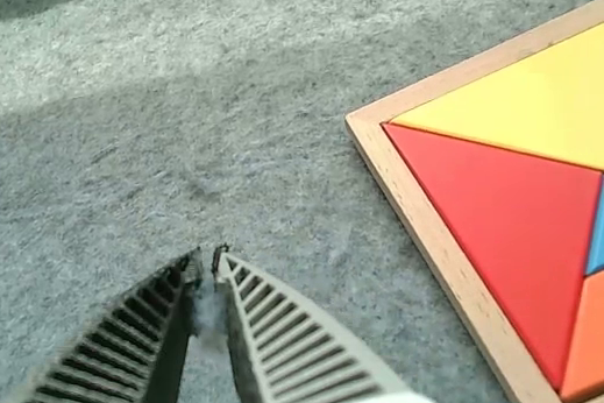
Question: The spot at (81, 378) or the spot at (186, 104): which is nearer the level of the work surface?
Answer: the spot at (186, 104)

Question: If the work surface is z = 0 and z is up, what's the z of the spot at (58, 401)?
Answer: approximately 0.093 m

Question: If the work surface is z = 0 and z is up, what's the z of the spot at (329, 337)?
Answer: approximately 0.073 m

